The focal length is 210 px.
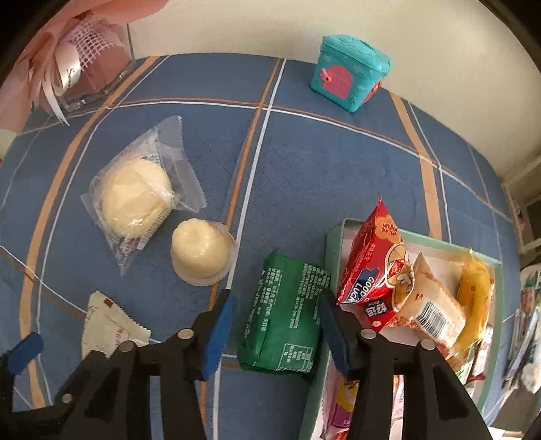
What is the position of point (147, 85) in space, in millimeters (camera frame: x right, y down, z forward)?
(-169, -191, 209)

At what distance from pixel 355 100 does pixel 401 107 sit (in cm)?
14.0

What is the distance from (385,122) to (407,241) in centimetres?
18.0

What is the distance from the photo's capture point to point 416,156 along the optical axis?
0.216 m

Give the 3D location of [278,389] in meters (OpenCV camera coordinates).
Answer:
(0.005, 0.118, 0.112)

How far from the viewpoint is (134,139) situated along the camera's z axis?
0.170 metres

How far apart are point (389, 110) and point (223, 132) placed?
0.253 meters

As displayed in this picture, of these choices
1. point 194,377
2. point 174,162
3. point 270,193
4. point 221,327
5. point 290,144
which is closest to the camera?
point 194,377

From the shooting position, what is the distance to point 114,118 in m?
0.179

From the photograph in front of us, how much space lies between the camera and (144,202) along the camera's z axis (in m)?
0.118

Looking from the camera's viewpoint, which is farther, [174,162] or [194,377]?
[174,162]

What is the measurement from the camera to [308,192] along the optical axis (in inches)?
6.73

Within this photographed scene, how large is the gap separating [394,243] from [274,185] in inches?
3.99

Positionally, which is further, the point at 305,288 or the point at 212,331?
the point at 305,288

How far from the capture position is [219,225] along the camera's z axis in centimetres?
15.1

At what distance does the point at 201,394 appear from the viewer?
104 mm

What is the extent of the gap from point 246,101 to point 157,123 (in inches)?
3.84

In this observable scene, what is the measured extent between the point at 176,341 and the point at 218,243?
66mm

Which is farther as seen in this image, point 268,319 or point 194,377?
point 268,319

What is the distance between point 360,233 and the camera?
0.118 m

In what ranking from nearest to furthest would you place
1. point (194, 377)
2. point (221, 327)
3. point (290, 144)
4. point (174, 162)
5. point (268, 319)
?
point (194, 377) < point (221, 327) < point (268, 319) < point (174, 162) < point (290, 144)

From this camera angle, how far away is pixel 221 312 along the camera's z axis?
0.294 ft

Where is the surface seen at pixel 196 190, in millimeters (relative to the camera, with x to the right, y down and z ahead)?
(-50, -21, 134)
